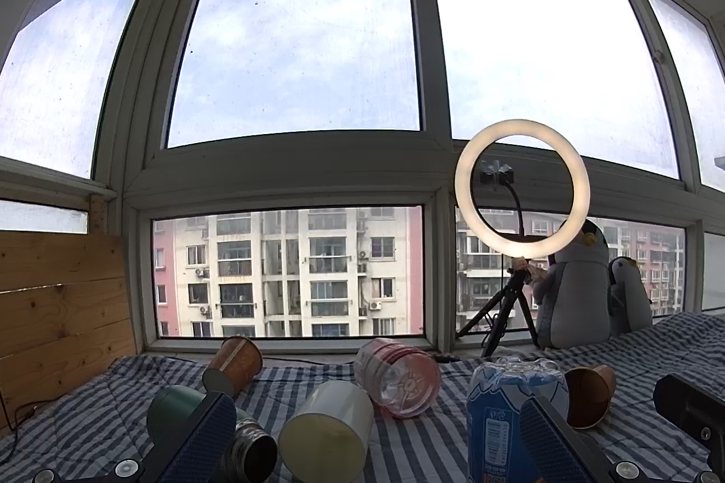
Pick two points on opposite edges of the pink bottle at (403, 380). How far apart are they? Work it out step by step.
Physical size ≈ 11.6 cm
Opposite edges: (360, 350), (433, 400)
Apparent size = √((433 − 360)² + (400 − 350)²) = 88 px
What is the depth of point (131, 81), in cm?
57.5
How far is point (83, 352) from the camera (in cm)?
46.7
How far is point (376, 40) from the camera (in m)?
0.666
